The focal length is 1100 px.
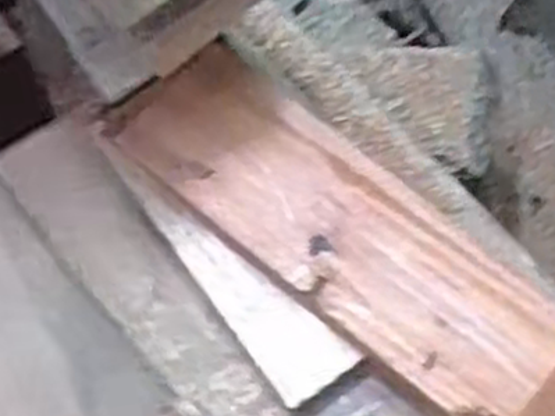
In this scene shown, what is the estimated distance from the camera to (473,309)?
74.5 centimetres

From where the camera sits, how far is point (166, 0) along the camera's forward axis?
717 millimetres

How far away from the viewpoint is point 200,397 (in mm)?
812

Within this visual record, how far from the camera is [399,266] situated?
76.1 cm

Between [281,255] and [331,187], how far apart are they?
0.06m

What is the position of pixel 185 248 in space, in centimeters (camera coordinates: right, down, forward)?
(-6.4, 2.9, 80.9)

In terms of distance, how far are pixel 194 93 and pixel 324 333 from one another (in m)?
0.20

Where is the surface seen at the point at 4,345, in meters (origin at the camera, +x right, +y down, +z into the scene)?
(-0.127, 0.065, 0.550)

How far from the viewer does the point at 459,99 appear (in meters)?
1.02

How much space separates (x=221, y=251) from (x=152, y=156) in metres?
0.09

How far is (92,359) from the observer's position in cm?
72.7

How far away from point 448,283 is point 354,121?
18.4 cm

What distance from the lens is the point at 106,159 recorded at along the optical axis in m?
0.87

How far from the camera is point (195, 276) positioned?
0.81m

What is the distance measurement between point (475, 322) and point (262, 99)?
23.6 centimetres

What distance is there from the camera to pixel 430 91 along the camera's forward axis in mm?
1027

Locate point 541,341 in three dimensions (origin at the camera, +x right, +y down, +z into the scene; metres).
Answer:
(0.178, 0.090, 0.724)
